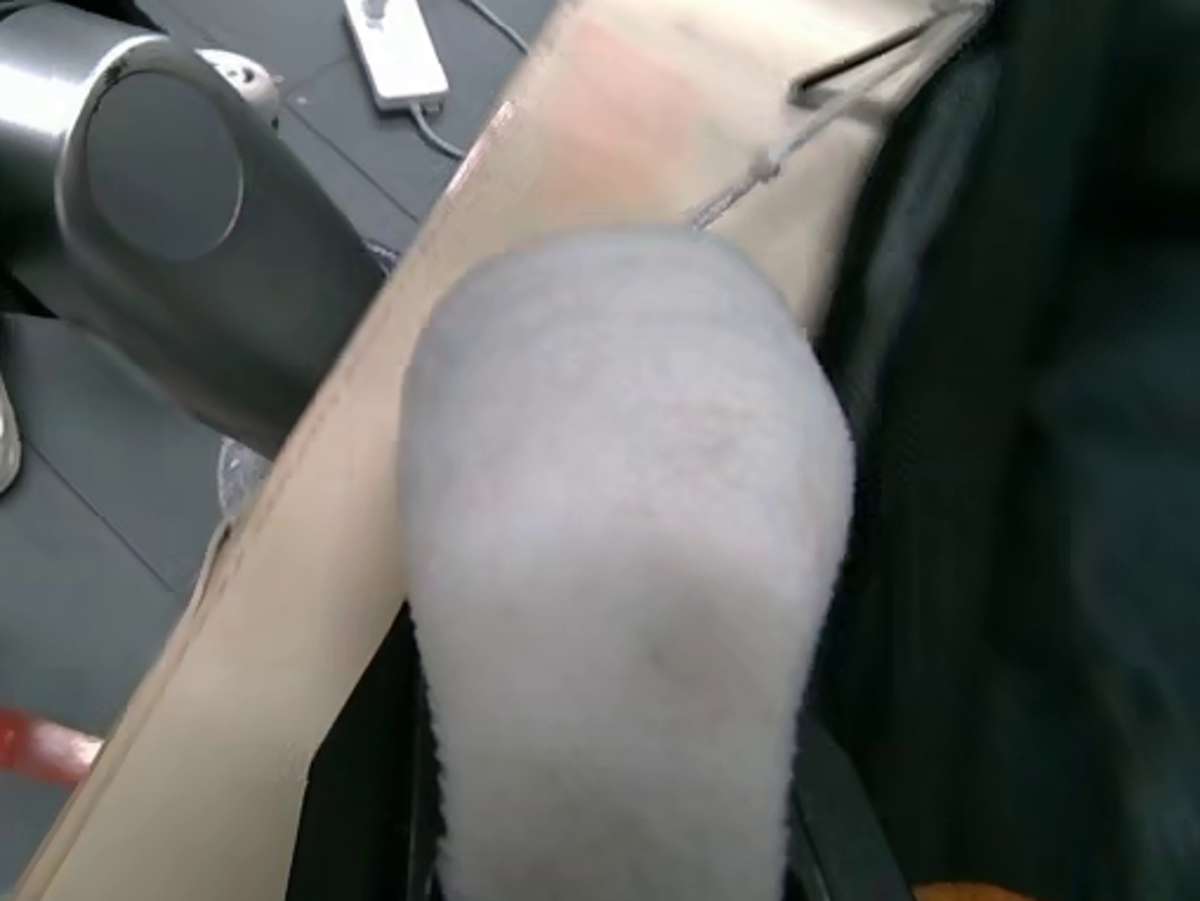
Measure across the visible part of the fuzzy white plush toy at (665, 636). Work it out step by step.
Actual size ≈ 2.6 cm
Edge pixels: (418, 636), (819, 636)
Size in pixels = 819 - 418 = 401 px
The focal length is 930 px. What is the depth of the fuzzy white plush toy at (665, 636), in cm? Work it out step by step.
Depth = focal length · actual size / size in pixels = 930 · 2.6 / 401 = 6.0 cm
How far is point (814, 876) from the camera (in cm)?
6.2
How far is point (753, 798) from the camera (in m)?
0.060
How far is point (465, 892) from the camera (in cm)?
6.1
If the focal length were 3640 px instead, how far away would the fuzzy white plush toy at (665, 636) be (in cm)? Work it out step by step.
Depth = focal length · actual size / size in pixels = 3640 · 2.6 / 401 = 23.6 cm
